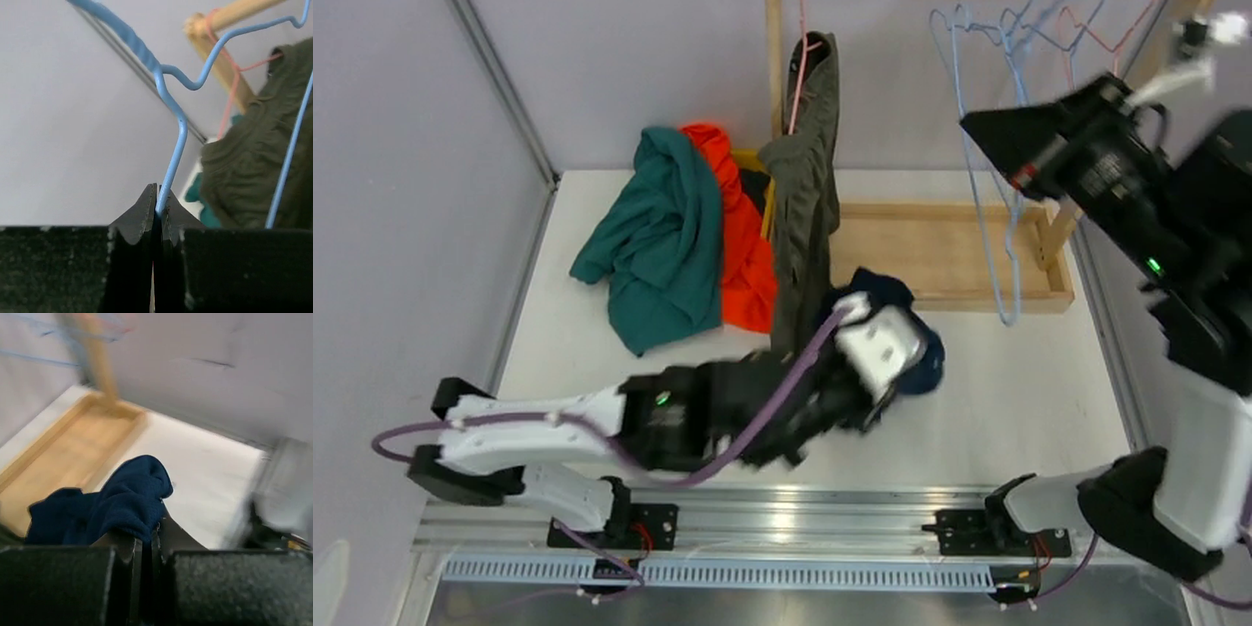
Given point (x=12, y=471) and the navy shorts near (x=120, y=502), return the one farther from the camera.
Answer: That's point (x=12, y=471).
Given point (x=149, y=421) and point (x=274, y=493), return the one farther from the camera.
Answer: That's point (x=149, y=421).
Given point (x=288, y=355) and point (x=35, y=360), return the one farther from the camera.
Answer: That's point (x=35, y=360).
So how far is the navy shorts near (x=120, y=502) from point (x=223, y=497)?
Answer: 53.3 centimetres
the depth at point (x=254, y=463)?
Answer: Around 65.5 centimetres.
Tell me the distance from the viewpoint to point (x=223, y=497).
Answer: I'd say 60.9 centimetres.
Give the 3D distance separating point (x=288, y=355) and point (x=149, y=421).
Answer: Best guess: 38.0 centimetres.
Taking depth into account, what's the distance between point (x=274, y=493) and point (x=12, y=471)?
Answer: My estimate is 64.1 centimetres.
